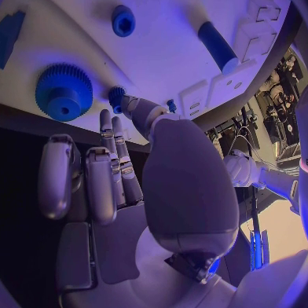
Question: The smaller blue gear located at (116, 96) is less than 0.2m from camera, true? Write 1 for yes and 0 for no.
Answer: 1

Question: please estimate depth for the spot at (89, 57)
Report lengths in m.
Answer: 0.066m

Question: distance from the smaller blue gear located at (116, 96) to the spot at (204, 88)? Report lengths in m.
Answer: 0.151m

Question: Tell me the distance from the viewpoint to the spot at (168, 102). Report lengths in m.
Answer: 0.180m

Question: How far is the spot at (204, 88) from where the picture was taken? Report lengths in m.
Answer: 0.165m

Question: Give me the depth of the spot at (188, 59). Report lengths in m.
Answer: 0.096m

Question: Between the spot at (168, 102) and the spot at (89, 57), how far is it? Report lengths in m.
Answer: 0.142m

